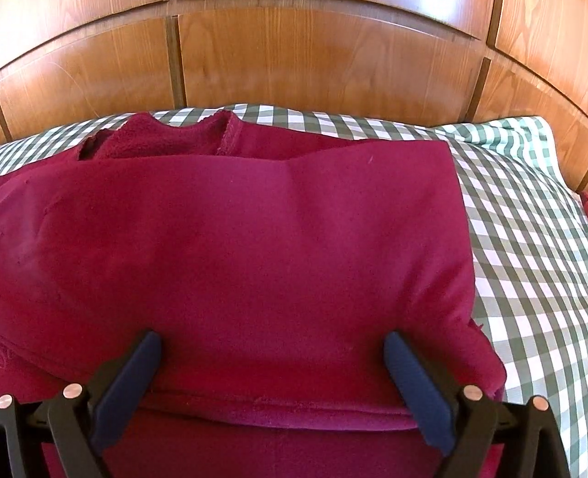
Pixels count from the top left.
How far from the camera would you say the headboard located at (272, 56) is? Approx. 27.6 centimetres
Is the crimson garment located at (226, 249) less than 26 centimetres away from where the picture was taken? Return a boolean. True
What's the z-distance of the spot at (196, 448) from the camera? Approx. 7.3 centimetres
Which has the larger depth value, the spot at (312, 292) or the spot at (381, 44)? The spot at (381, 44)
